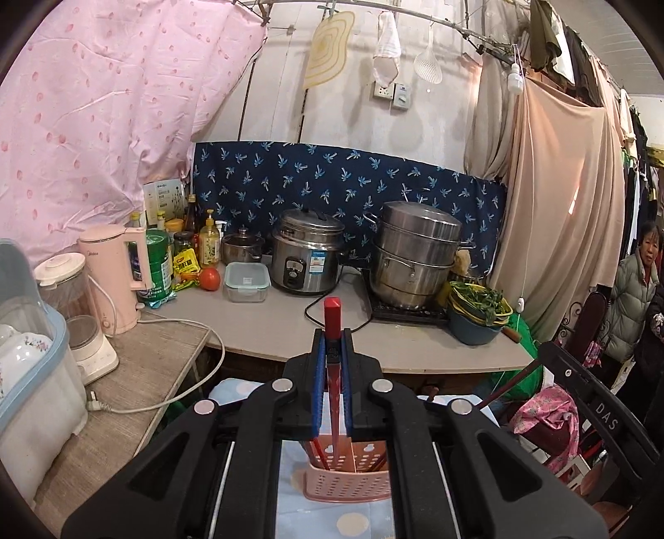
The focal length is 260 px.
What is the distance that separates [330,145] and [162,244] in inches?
31.99

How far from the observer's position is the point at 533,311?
3.507 ft

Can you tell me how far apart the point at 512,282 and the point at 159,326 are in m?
1.35

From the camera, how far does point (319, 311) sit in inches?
31.65

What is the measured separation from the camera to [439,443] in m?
0.06

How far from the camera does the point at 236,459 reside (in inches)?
1.80

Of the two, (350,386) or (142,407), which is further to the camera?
(142,407)

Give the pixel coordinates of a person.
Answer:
(635,299)

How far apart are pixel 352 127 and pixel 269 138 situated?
37.9 cm

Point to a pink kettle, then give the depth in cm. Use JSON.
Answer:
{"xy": [120, 278], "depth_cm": 44.3}

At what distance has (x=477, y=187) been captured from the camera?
97.9 centimetres

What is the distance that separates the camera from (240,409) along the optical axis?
0.07m

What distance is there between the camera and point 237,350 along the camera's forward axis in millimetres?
574

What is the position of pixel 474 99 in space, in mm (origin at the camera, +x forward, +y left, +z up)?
(951, -731, 878)

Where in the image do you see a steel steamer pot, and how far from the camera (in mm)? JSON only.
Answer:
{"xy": [415, 253], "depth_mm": 728}

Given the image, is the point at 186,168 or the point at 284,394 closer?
the point at 284,394

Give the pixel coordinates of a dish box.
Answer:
(28, 378)

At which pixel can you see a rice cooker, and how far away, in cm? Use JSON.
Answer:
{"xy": [307, 257], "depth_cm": 81.1}

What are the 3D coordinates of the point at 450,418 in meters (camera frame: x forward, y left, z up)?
(0.060, -0.035, -0.044)

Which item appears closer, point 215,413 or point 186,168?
point 215,413

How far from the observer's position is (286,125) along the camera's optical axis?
3.306 ft

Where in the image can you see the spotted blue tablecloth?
(357, 523)

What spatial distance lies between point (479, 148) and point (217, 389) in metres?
1.37
